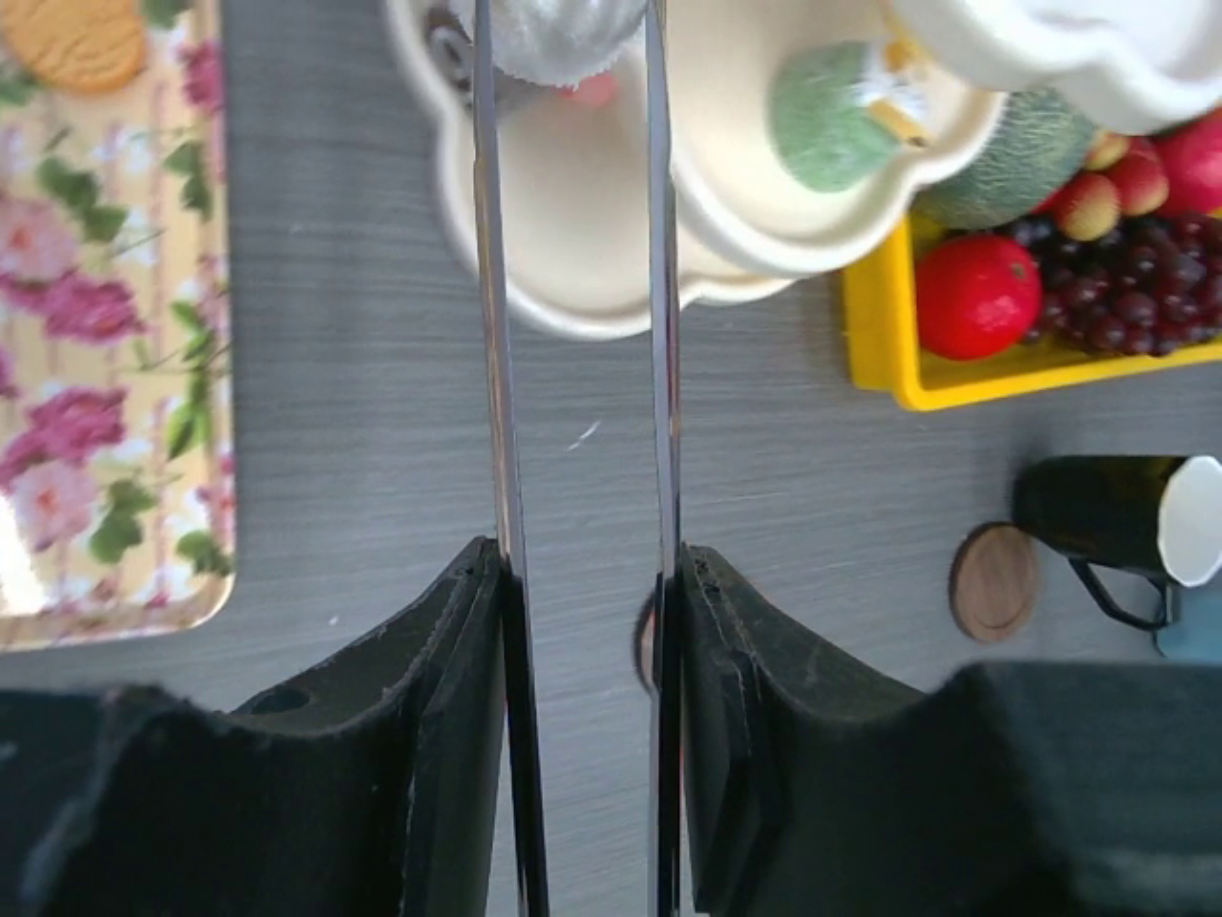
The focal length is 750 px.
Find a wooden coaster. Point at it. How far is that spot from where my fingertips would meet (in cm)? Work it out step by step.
Where the fingertips would meet: at (595, 554), depth ≈ 14.9 cm
Wooden coaster: at (995, 574), depth ≈ 55.2 cm
Ahead = object depth - fingertip depth = 55.2 - 14.9 = 40.3 cm
Right of the fingertips ≈ 28.7 cm
Down from the fingertips ≈ 6.4 cm
Straight-line distance = √(ahead² + right² + down²) = √(40.3² + 28.7² + 6.4²) = 49.9 cm
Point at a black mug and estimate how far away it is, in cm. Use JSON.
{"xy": [1138, 514], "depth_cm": 46.9}
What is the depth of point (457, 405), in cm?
38.3
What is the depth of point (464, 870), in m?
0.09
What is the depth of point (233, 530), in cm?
32.9
